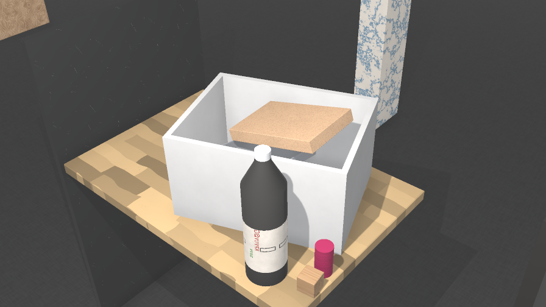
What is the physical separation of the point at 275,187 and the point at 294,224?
220 millimetres

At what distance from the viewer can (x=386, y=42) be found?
98.38 inches

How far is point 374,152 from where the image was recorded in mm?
2612

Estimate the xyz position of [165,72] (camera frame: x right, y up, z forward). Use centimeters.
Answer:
(-30.9, 23.2, 169.5)

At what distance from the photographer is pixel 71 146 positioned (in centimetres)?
153.9

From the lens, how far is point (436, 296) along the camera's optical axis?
6.410 feet

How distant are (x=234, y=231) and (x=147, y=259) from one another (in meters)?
0.733

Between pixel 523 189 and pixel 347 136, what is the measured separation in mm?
1287

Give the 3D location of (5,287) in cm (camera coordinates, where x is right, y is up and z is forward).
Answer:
(-91.8, -45.9, 202.0)

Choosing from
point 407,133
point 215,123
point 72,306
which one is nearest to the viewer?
point 215,123

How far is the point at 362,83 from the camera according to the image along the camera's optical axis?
105.02 inches

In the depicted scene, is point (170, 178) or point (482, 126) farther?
point (482, 126)

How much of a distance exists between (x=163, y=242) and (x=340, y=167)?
2.543 feet

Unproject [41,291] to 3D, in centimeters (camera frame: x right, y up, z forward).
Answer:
(-78.6, -46.9, 200.2)

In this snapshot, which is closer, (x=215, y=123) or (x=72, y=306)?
(x=215, y=123)

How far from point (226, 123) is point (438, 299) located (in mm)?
961

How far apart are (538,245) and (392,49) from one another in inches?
78.61

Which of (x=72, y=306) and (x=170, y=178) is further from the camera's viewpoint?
(x=72, y=306)

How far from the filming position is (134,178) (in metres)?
1.489

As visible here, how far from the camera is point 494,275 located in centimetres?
202.6

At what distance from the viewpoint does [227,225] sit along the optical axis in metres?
1.332

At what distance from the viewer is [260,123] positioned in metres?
1.330

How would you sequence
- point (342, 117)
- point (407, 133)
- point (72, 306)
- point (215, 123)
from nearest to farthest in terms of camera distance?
point (342, 117), point (215, 123), point (72, 306), point (407, 133)
